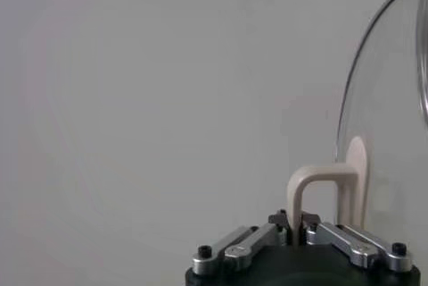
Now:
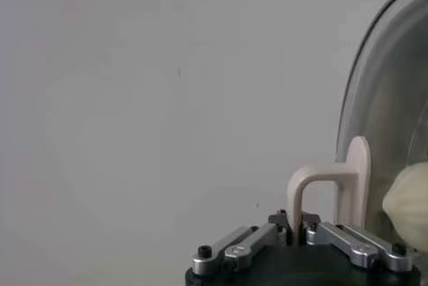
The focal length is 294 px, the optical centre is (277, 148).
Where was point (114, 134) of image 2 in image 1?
[195, 54]
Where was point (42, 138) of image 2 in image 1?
[137, 65]
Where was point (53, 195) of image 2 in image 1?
[150, 114]
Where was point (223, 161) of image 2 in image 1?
[292, 67]
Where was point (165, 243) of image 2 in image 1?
[246, 149]
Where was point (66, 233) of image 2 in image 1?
[163, 147]
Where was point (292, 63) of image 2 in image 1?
out of view
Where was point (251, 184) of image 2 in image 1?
[319, 86]
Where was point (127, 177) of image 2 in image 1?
[209, 91]
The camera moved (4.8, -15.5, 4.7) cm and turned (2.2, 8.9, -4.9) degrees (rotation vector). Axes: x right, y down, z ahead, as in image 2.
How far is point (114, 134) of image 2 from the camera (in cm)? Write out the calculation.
Same point in image 1: (195, 54)
Lens distortion: small
Corrected for the turn = (195, 54) rotated by (-2.2, -8.9, 4.9) degrees = (153, 53)
Parallax in y = 53 - 134 = -81 px
Pixels from centre = 53 - 148 = -95 px
Depth = (focal length * move down - pixels from centre * move ahead) / parallax = (294 * (-15.5) - (-95) * 4.7) / (-81) = (-4557 - (-446.5)) / (-81) = -4110.5 / (-81) = 50.7 cm
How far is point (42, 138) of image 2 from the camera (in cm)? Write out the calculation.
Same point in image 1: (137, 65)
Lens distortion: small
Corrected for the turn = (137, 65) rotated by (-2.2, -8.9, 4.9) degrees = (86, 56)
Parallax in y = 56 - 138 = -82 px
Pixels from centre = 56 - 148 = -92 px
Depth = (focal length * move down - pixels from centre * move ahead) / parallax = (294 * (-15.5) - (-92) * 4.7) / (-82) = (-4557 - (-432.4)) / (-82) = -4124.6 / (-82) = 50.3 cm
